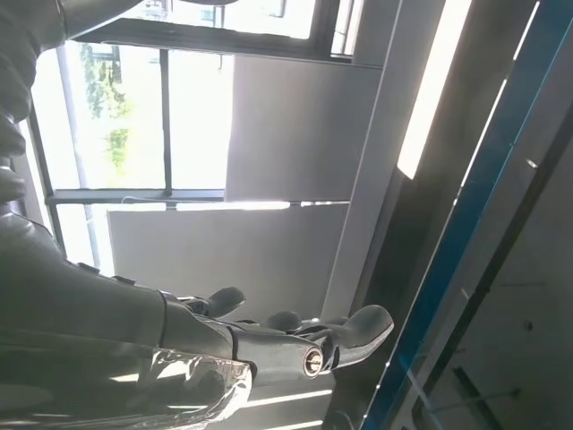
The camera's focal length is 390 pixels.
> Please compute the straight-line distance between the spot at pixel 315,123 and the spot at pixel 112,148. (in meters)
1.16
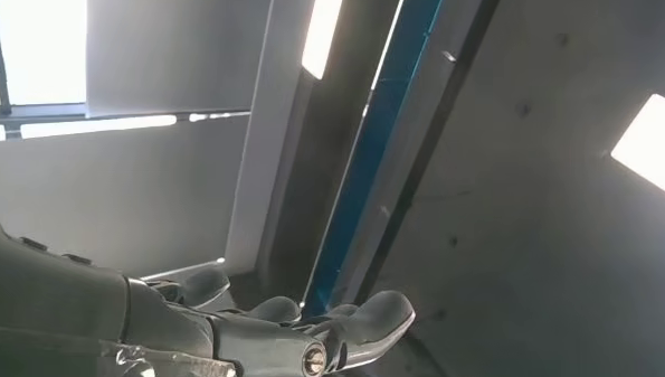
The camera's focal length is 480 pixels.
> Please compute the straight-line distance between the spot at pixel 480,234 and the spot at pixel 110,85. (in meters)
1.76
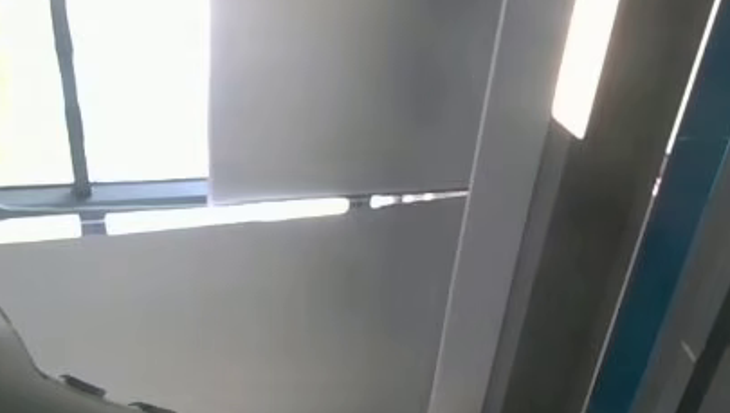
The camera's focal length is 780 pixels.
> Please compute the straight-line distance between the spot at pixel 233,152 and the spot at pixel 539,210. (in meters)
0.99
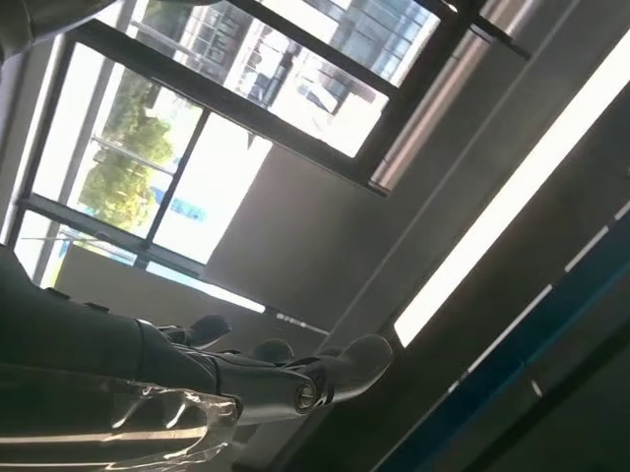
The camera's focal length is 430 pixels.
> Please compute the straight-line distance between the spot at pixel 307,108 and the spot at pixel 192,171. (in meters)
0.65
